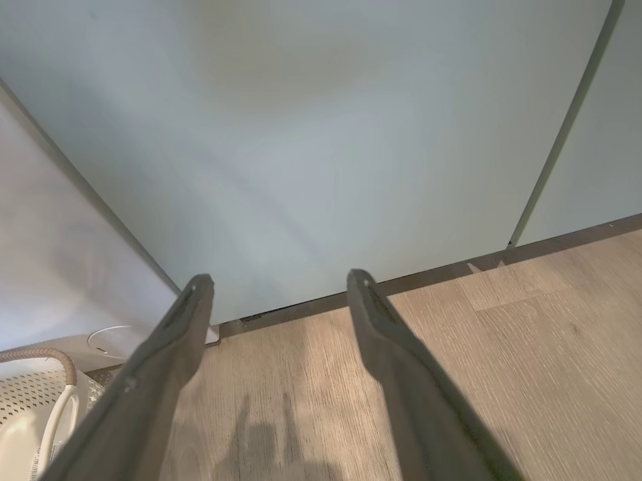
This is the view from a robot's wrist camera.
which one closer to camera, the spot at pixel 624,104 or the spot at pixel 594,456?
The spot at pixel 624,104 is nearer.
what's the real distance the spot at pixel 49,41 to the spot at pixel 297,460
About 464 mm, straight-line.
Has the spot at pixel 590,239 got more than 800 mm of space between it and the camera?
no
